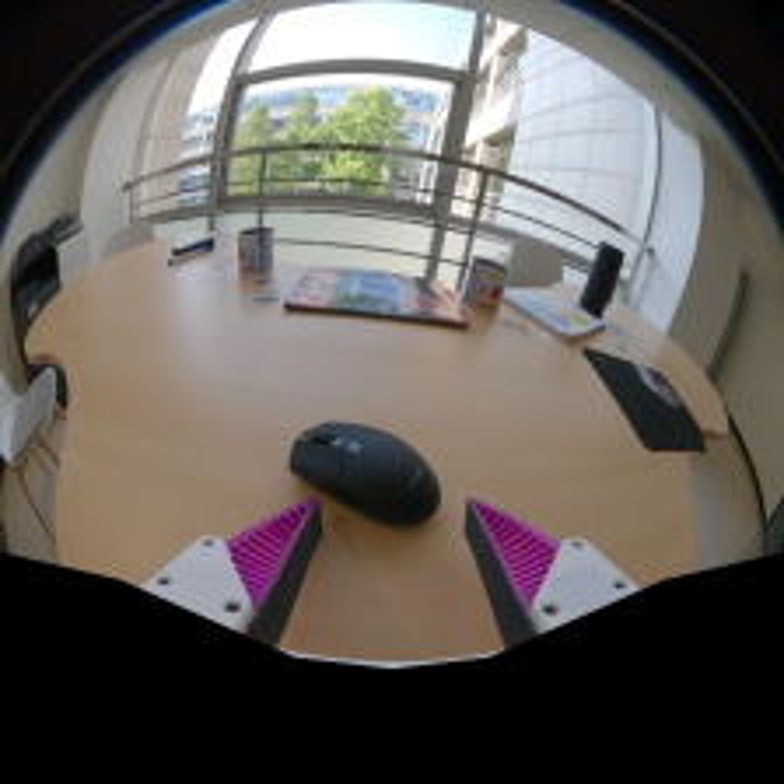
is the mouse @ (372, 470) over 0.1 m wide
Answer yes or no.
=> no
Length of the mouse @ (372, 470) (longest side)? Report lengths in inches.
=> Roughly 4.2 in.
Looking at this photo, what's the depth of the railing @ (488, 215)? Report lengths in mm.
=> The camera is 1589 mm from the railing @ (488, 215).
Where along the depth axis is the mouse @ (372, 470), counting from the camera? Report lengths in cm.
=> It's about 19.0 cm away.
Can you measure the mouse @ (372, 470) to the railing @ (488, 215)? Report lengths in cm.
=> roughly 189.4 cm
